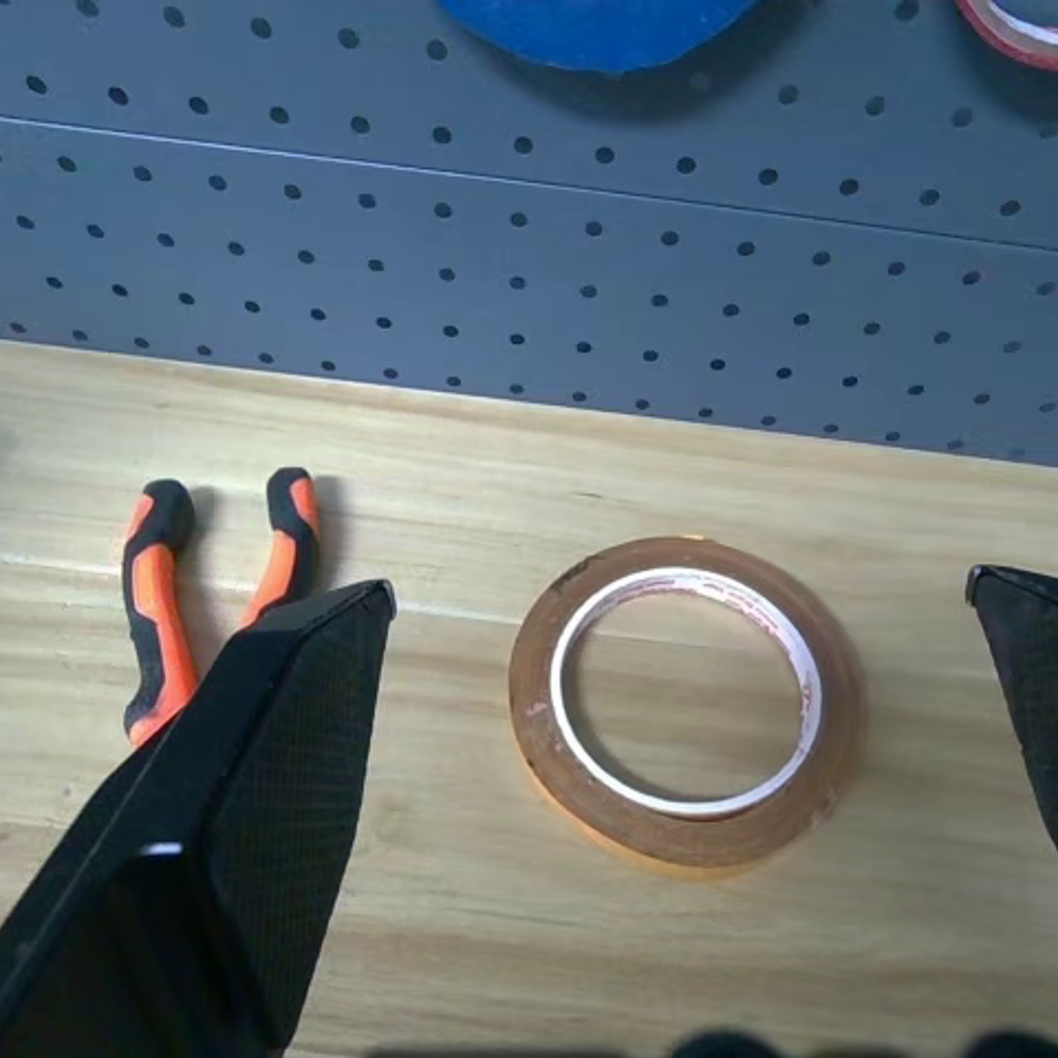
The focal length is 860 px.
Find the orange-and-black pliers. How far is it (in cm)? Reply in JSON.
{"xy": [164, 519], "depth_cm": 26.9}
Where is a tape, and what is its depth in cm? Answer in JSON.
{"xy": [682, 836], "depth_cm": 23.0}
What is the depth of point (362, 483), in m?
0.302
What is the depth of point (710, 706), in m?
0.259
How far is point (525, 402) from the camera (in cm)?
35.5
